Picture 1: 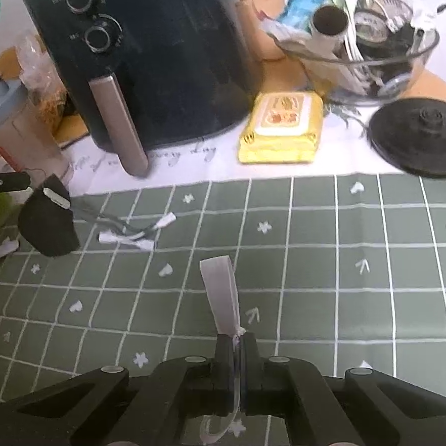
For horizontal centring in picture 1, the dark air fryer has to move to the right.
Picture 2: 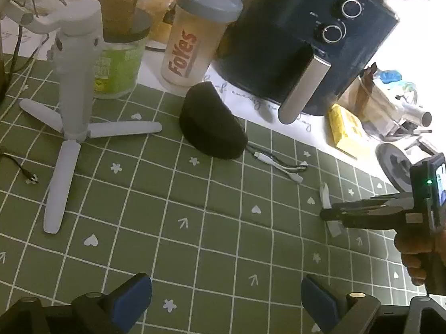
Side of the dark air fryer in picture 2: right.
